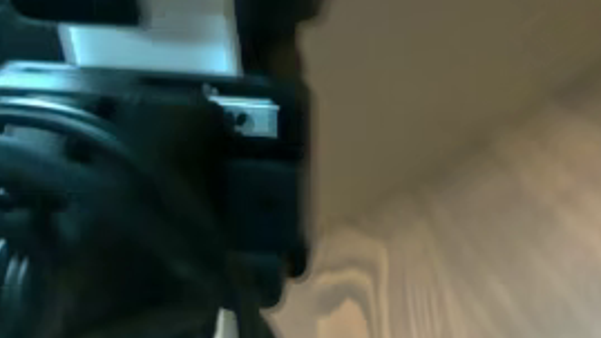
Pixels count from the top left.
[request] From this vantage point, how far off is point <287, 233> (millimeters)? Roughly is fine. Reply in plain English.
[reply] The distance from the camera to point <287, 233> is 220 mm.
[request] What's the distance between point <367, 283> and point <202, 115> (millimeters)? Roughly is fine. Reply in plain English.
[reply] Straight-line distance, point <367, 283> to point <202, 115>: 618 mm.
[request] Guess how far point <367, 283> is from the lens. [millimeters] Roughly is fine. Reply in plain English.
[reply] The range from the camera to point <367, 283> is 794 mm.
